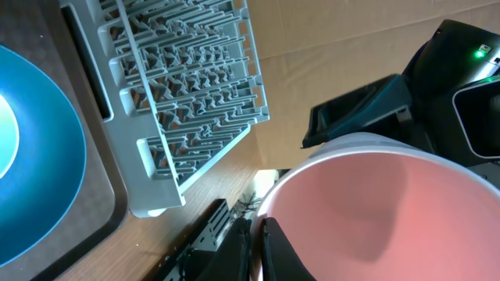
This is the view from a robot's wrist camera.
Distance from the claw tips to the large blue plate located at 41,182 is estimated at 29.8 centimeters.
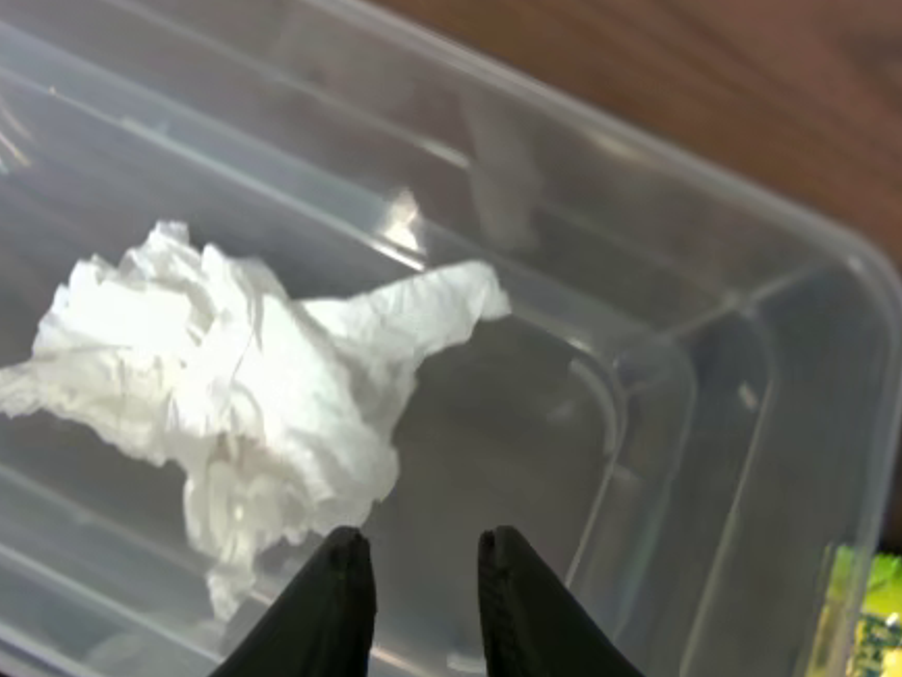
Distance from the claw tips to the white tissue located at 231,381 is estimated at 9.4 centimeters.
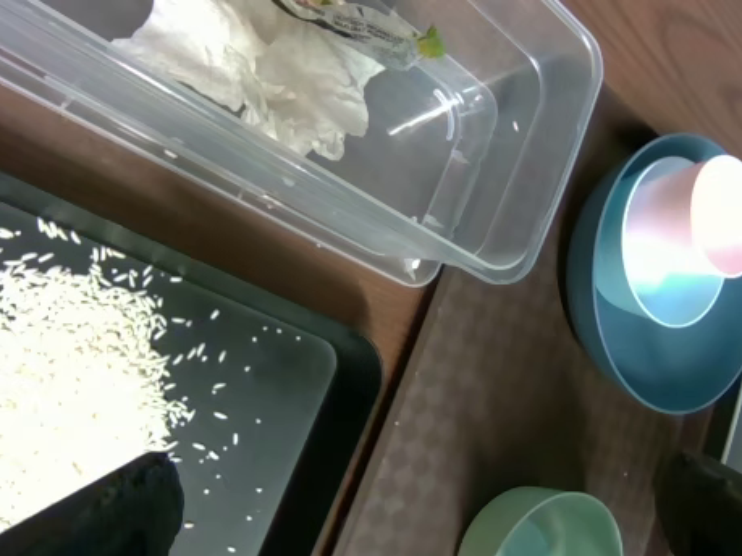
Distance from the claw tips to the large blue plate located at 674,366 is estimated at 37.9 centimeters.
